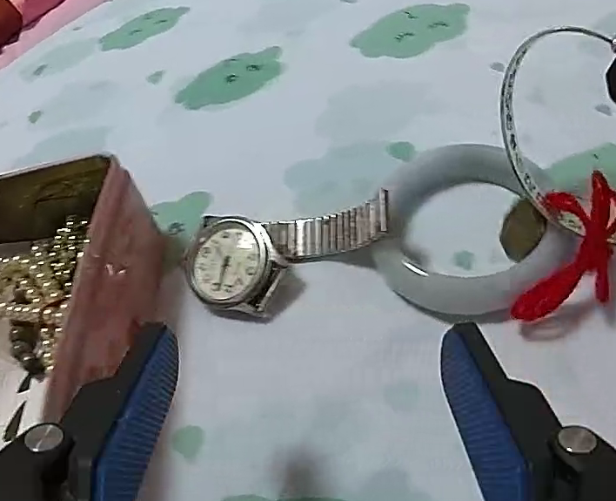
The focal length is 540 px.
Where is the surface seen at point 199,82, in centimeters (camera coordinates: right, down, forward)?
(-6.4, -9.8, 29.9)

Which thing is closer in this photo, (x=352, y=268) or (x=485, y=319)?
(x=485, y=319)

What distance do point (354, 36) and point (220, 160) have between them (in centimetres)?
11.4

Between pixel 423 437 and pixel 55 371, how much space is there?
0.351ft

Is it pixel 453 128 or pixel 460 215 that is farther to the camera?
pixel 453 128

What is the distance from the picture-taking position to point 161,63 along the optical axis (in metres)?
0.321

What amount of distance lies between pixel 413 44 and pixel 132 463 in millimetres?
257

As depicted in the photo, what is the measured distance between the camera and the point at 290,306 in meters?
0.192

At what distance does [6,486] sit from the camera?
65 mm

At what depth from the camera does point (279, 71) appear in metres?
0.287

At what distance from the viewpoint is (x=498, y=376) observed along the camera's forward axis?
96 mm

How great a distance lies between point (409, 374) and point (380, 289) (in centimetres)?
3.5

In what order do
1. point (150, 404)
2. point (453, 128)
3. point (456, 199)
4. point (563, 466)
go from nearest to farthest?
1. point (563, 466)
2. point (150, 404)
3. point (456, 199)
4. point (453, 128)

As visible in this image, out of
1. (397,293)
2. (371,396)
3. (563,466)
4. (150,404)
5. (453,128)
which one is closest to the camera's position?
(563,466)

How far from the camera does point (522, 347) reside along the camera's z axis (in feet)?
0.528

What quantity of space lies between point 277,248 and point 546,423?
127 mm

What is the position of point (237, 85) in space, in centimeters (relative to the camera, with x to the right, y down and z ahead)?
(-3.9, -9.1, 28.8)

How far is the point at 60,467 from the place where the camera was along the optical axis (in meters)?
0.073

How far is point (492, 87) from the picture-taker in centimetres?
24.0

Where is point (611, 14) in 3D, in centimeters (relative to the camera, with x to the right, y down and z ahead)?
(17.2, -12.8, 24.5)

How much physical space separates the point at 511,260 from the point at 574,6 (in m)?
0.180

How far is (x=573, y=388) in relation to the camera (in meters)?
0.147

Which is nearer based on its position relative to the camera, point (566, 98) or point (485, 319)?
point (485, 319)
